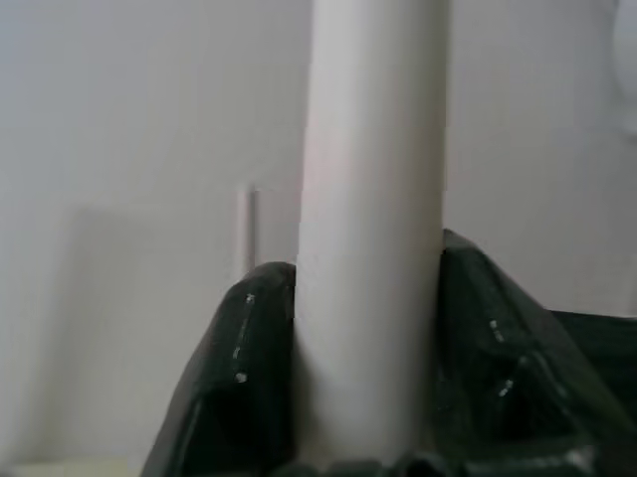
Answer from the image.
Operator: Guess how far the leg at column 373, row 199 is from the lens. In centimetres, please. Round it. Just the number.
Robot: 7
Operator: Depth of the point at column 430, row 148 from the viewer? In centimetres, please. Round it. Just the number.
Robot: 7
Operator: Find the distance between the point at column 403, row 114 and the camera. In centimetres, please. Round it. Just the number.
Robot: 7
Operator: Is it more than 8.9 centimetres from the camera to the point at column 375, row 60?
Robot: no
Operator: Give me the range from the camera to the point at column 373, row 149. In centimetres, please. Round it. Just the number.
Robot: 7
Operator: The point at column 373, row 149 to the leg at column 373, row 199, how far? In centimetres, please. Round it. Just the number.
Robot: 1
